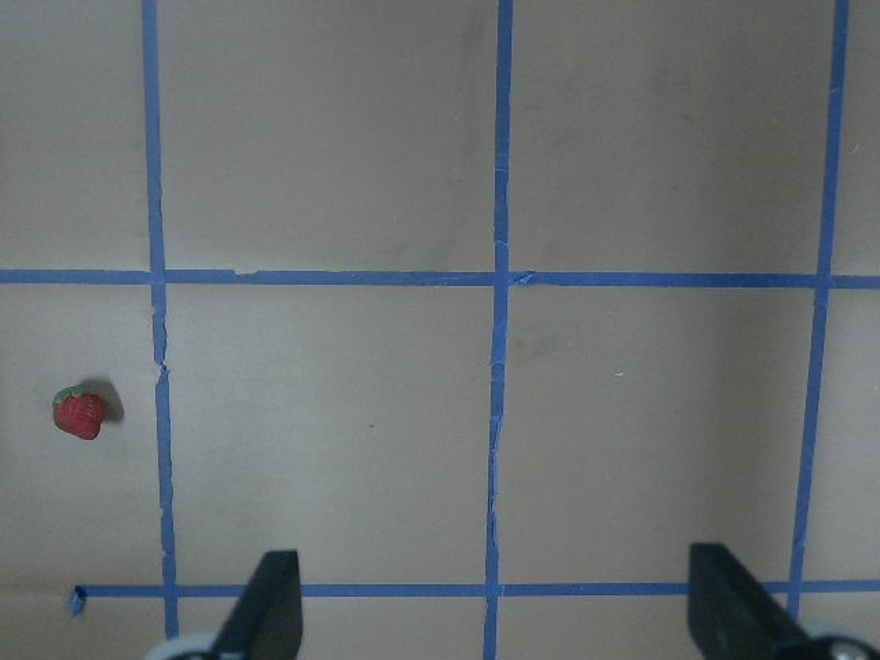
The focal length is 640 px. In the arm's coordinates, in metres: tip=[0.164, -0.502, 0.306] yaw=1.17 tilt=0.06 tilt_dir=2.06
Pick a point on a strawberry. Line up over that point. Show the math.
Strawberry: pixel (77, 409)
Where the gripper would land: (448, 386)
Error right in the image ≈ -0.253 m
Error up in the image ≈ -0.004 m
Image right, in the arm's axes = (cos(yaw), sin(yaw)) = (cos(1.17), sin(1.17)) = (0.390, 0.921)
Image up, in the arm's axes = (-sin(yaw), cos(yaw)) = (-0.921, 0.390)
Move = error right × image right + error up × image up = -0.253 × (0.390, 0.921) + (-0.004) × (-0.921, 0.390) = (-0.095, -0.235) m
New position = tip + move = (0.164, -0.502) + (-0.095, -0.235) = (0.069, -0.737) m
Length of the move = √((-0.095)² + (-0.235)²) = 0.253 m
Lined up before the move (within 0.02 m)? 0.253 ≥ 0.02, so no
